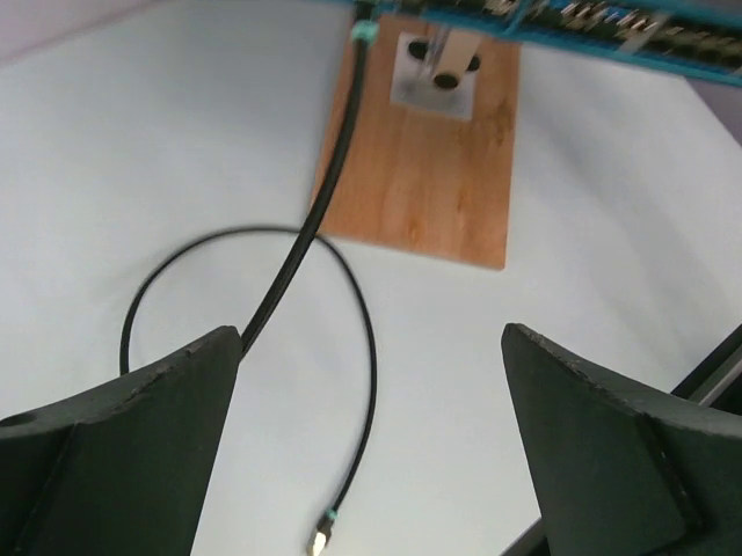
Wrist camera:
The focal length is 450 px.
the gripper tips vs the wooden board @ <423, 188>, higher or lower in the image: Lower.
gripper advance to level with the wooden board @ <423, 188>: 12.6 inches.
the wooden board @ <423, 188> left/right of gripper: Right.
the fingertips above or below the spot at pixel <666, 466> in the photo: Above.
